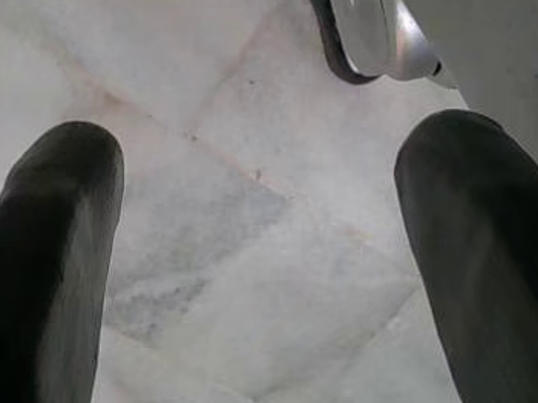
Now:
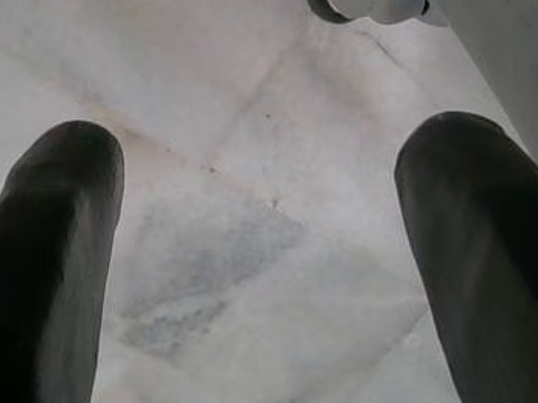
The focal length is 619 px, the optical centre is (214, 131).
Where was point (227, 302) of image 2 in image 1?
[207, 280]
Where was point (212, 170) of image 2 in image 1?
[194, 139]
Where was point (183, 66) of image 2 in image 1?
[166, 28]
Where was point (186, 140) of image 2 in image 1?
[167, 105]
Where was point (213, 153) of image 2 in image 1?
[195, 120]
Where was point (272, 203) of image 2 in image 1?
[254, 174]
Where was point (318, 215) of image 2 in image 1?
[302, 188]
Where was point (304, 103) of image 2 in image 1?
[289, 69]
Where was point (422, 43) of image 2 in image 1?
hidden
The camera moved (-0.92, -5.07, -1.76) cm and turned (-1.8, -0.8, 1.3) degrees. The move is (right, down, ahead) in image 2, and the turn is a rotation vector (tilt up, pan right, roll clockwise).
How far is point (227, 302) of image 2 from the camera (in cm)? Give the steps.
Match in image 1: (207, 280)
Lens distortion: small
Corrected for the turn = (207, 280) rotated by (1.8, 0.8, -1.3) degrees = (219, 260)
Shift in y = 260 − 302 = -42 px
Pixels from centre = 260 − 131 = 129 px
Depth = (focal length × move down − pixels from centre × move ahead) / shift = (619 × (-5.07) − 129 × (-1.76)) / (-42) = (-3138.33 − (-227.04)) / (-42) = -2911.29 / (-42) = 69.3 cm
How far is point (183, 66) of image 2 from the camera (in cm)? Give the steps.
Match in image 1: (166, 28)
Lens distortion: small
Corrected for the turn = (166, 28) rotated by (1.8, 0.8, -1.3) degrees = (172, 9)
Shift in y = 9 − 66 = -57 px
Pixels from centre = 9 − 131 = -122 px
Depth = (focal length × move down − pixels from centre × move ahead) / shift = (619 × (-5.07) − (-122) × (-1.76)) / (-57) = (-3138.33 − 214.72) / (-57) = -3353.05 / (-57) = 58.8 cm
